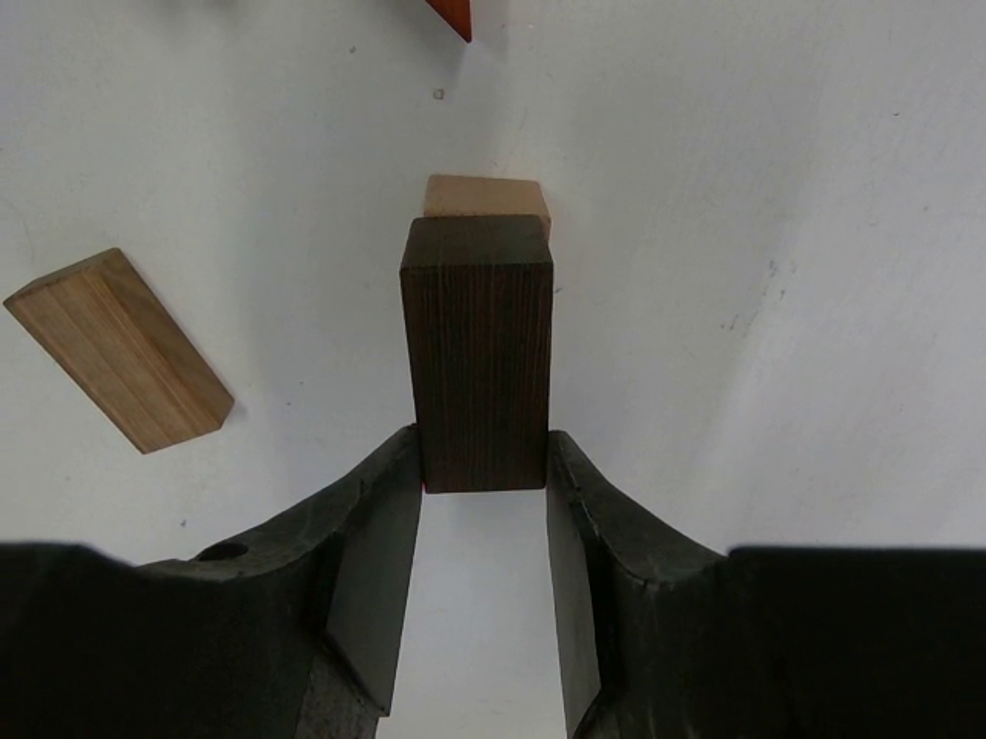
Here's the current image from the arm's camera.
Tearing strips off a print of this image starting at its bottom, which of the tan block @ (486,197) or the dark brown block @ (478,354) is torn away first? The dark brown block
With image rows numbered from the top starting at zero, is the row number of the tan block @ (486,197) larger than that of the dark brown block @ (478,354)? No
